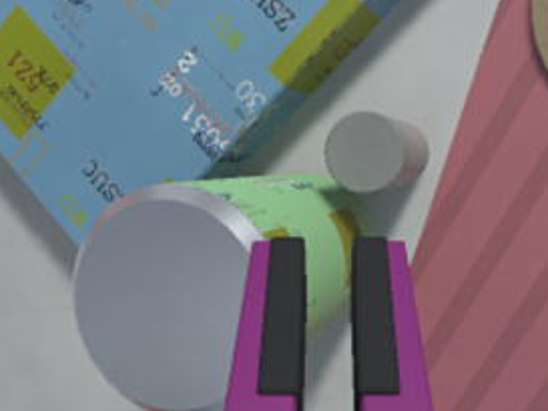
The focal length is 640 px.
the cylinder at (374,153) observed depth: 21.4 centimeters
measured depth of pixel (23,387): 35.5 centimeters
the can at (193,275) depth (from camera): 17.3 centimeters
